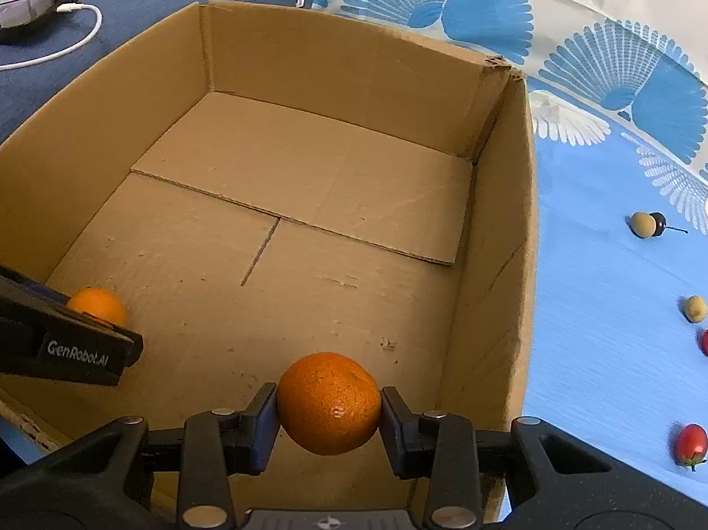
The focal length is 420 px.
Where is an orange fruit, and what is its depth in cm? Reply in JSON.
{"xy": [329, 400], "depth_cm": 12.5}
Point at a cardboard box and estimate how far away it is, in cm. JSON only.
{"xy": [282, 184], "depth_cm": 31.5}
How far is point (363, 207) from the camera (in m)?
0.307
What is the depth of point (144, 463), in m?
0.084
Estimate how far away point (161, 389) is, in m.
0.223
